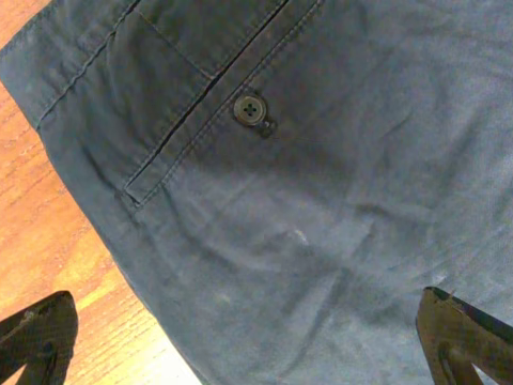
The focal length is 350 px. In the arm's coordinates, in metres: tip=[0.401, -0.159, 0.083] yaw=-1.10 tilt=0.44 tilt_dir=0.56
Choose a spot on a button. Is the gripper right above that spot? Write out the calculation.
Button: at (250, 105)
Where the gripper would land: (250, 265)
Offset right in the image ≈ -0.001 m
Offset up in the image ≈ 0.077 m
Image right, in the arm's axes = (cos(yaw), sin(yaw)) = (cos(-1.10), sin(-1.10)) = (0.454, -0.891)
Image up, in the arm's axes = (-sin(yaw), cos(yaw)) = (0.891, 0.454)
Move = offset right × image right + offset up × image up = -0.001 × (0.454, -0.891) + 0.077 × (0.891, 0.454) = (0.068, 0.036) m
Goal = tip + move = (0.401, -0.159) + (0.068, 0.036) = (0.469, -0.123) m
Distance to move = √(0.068² + 0.036²) = 0.077 m
Lined up (within 0.02 m)? 0.077 ≥ 0.02, so no
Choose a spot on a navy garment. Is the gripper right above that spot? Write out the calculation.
Navy garment: at (281, 230)
Where the gripper would land: (250, 265)
Offset right in the image ≈ 0.014 m
Offset up in the image ≈ 0.017 m
Image right, in the arm's axes = (cos(yaw), sin(yaw)) = (cos(-1.10), sin(-1.10)) = (0.454, -0.891)
Image up, in the arm's axes = (-sin(yaw), cos(yaw)) = (0.891, 0.454)
Move = offset right × image right + offset up × image up = 0.014 × (0.454, -0.891) + 0.017 × (0.891, 0.454) = (0.022, -0.005) m
Goal = tip + move = (0.401, -0.159) + (0.022, -0.005) = (0.423, -0.164) m
Distance to move = √(0.022² + (-0.005)²) = 0.023 m
Lined up (within 0.02 m)? 0.023 ≥ 0.02, so no
